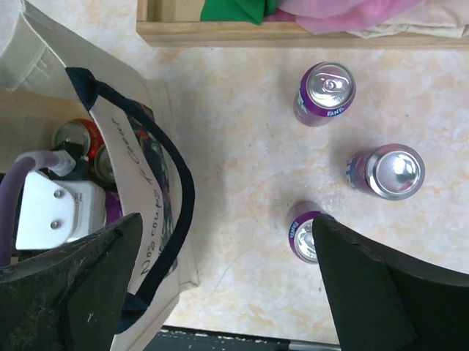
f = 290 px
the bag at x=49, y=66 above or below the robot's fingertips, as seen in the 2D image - above
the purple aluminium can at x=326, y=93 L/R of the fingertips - right
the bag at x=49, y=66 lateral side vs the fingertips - left
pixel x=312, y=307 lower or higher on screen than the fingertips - lower
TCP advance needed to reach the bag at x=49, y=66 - 0.167 metres
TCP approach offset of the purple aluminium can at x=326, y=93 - 0.203 metres
